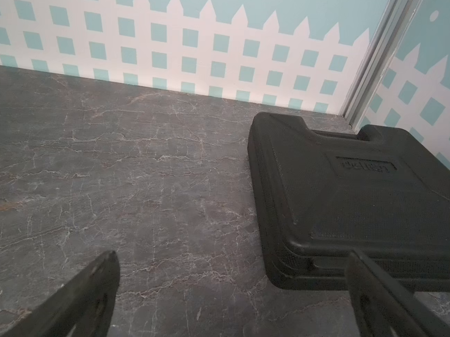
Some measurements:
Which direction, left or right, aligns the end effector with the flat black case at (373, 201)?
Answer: right
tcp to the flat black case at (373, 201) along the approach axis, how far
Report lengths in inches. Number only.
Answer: 4.1
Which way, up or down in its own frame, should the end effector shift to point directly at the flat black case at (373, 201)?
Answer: down
